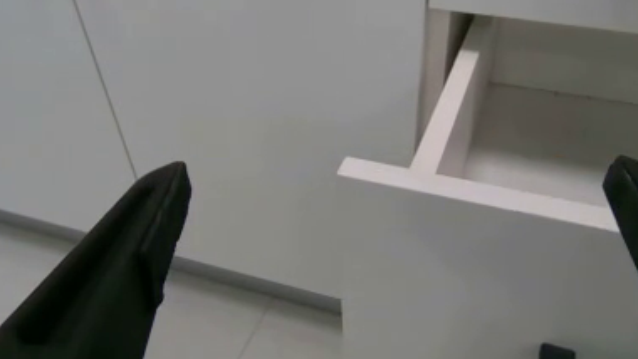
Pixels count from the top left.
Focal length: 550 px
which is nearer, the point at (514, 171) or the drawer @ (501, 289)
The drawer @ (501, 289) sits closer.

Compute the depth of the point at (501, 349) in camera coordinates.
Depth: 0.335 m.

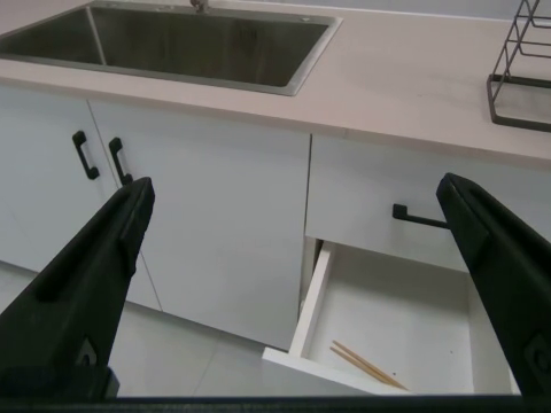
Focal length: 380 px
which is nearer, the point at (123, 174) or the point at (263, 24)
The point at (123, 174) sits closer.

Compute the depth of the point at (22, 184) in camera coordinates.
Depth: 0.801 m.

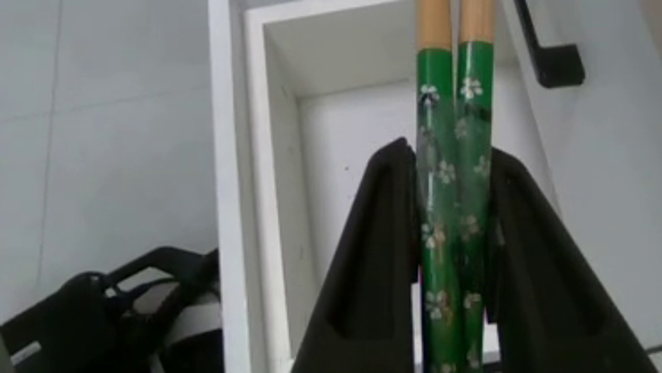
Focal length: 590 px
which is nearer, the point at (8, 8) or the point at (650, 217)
The point at (650, 217) sits closer.

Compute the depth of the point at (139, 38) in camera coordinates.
Depth: 1.135 m.

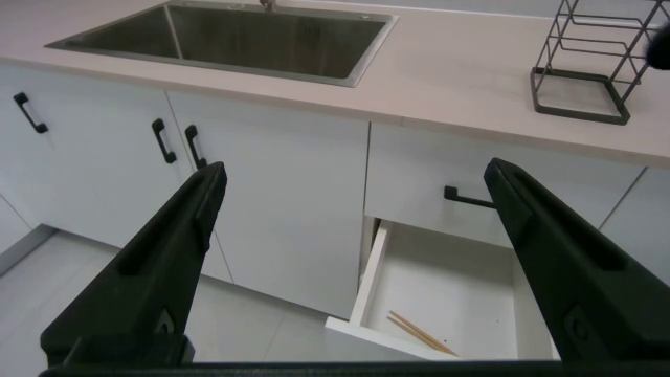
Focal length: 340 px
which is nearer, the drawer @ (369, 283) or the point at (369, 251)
The drawer @ (369, 283) sits closer.

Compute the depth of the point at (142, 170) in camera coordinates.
Depth: 0.765 m.

